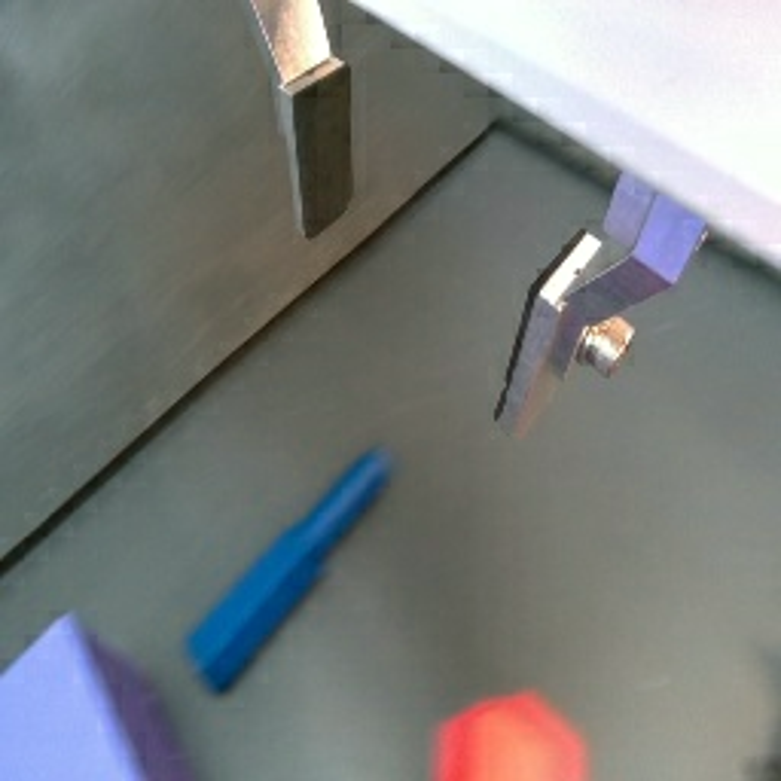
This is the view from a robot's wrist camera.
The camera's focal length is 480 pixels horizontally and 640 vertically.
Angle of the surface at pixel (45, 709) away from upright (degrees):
89
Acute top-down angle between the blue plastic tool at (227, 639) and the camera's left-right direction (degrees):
45
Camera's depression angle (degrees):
52
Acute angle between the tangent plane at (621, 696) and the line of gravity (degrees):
90
